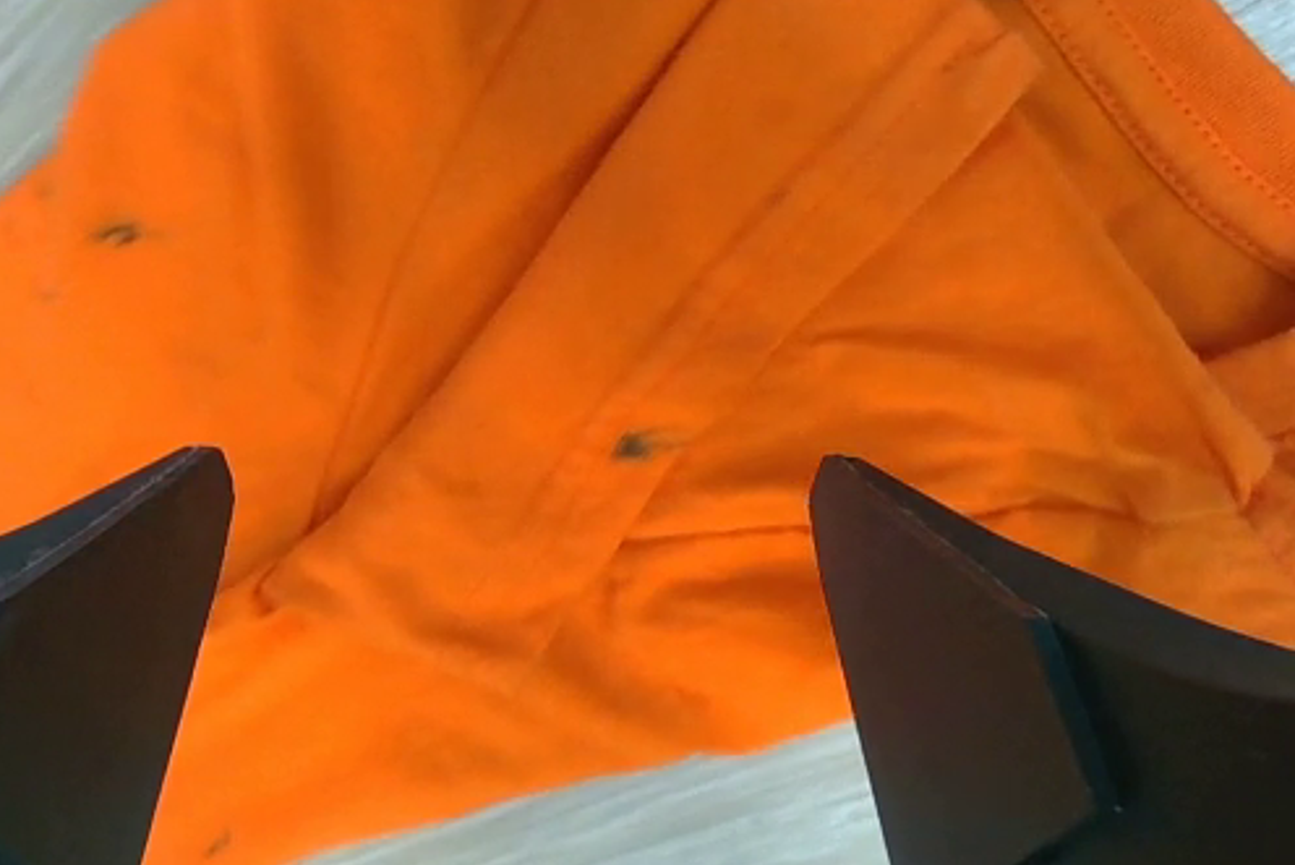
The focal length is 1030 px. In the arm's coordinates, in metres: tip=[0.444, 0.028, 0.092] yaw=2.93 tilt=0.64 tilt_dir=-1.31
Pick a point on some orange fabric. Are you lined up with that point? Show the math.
Orange fabric: at (583, 163)
Spot straight below the gripper: (609, 367)
Gap right in the image: about -0.009 m
Gap up in the image: about 0.038 m
Image right, in the arm's axes = (cos(yaw), sin(yaw)) = (cos(2.93), sin(2.93)) = (-0.978, 0.210)
Image up, in the arm's axes = (-sin(yaw), cos(yaw)) = (-0.210, -0.978)
Move = gap right * image right + gap up * image up = -0.009 * (-0.978, 0.210) + 0.038 * (-0.210, -0.978) = (0.001, -0.039) m
New position = tip + move = (0.444, 0.028) + (0.001, -0.039) = (0.445, -0.011) m
Distance to move = sqrt(0.001^2 + (-0.039)^2) = 0.039 m
Lined up (within 0.02 m)? 0.039 >= 0.02, so no
